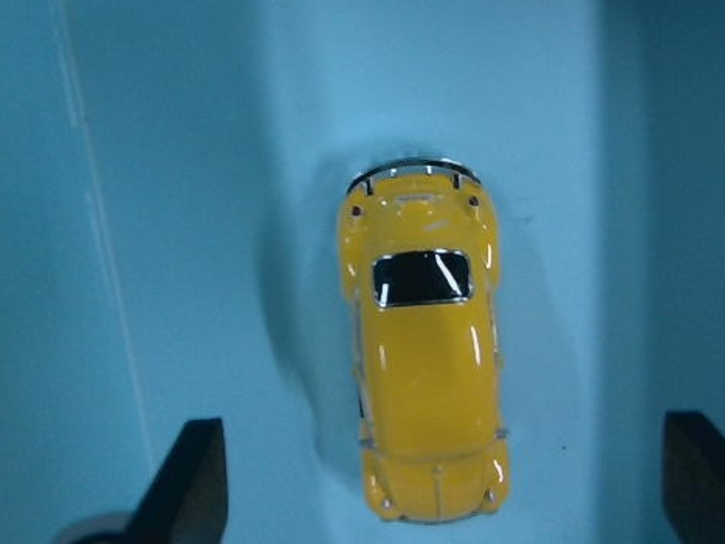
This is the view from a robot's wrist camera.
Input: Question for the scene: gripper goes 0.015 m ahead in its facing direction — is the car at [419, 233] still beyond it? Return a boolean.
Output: True
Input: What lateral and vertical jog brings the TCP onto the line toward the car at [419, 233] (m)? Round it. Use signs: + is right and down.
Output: [0.00, -0.04]
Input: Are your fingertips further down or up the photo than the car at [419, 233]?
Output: Down
